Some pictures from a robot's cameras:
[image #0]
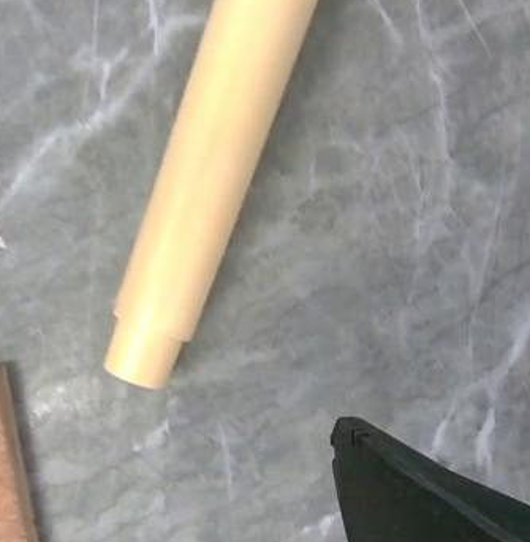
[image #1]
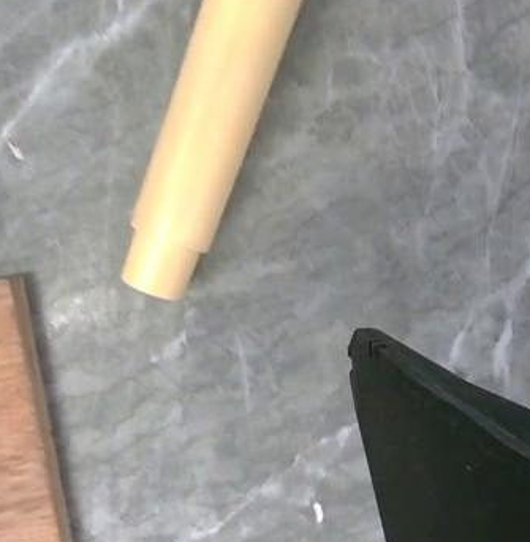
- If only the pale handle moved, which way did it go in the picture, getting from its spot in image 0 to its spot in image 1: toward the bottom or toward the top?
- toward the top
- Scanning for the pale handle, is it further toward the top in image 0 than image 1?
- no
